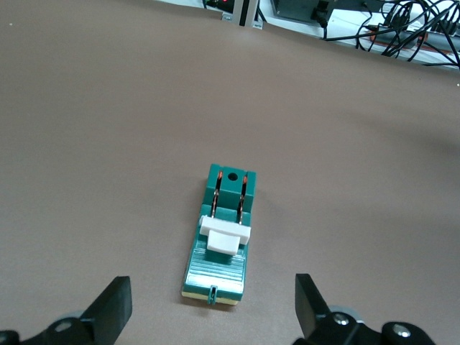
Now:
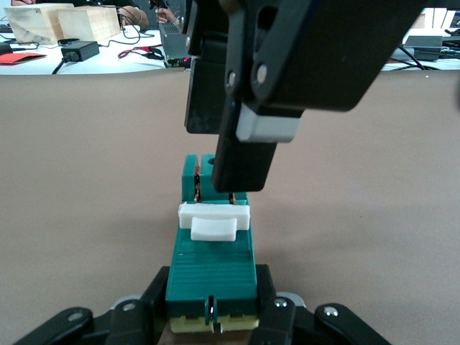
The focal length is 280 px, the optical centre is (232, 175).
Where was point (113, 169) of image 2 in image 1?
[146, 139]
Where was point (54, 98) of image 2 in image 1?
[91, 26]
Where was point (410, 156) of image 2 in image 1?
[394, 183]
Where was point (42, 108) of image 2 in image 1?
[79, 40]
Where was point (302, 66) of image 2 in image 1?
moved
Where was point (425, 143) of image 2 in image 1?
[413, 172]
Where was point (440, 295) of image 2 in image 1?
[359, 307]
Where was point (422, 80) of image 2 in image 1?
[454, 88]
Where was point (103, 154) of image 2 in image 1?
[138, 118]
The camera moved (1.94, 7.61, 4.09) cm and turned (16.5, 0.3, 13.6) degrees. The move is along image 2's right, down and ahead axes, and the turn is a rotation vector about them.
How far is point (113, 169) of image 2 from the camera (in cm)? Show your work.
Match in image 1: (146, 139)
Lens distortion: small
Corrected for the turn = (146, 139) rotated by (-16.5, -0.3, -13.6) degrees = (147, 241)
Parallax in y = 241 - 169 = 72 px
Pixels from centre = 241 - 175 = 66 px
Depth = (focal length × move down - pixels from centre × move ahead) / parallax = (280 × 7.61 - 66 × 4.09) / 72 = (2130.8 - 269.94) / 72 = 1860.86 / 72 = 25.8 cm
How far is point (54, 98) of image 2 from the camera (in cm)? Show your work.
Match in image 1: (91, 26)
Lens distortion: small
Corrected for the turn = (91, 26) rotated by (-16.5, -0.3, -13.6) degrees = (82, 150)
Parallax in y = 150 - 98 = 52 px
Pixels from centre = 150 - 175 = -25 px
Depth = (focal length × move down - pixels from centre × move ahead) / parallax = (280 × 7.61 - (-25) × 4.09) / 52 = (2130.8 - (-102.25)) / 52 = 2233.05 / 52 = 42.9 cm
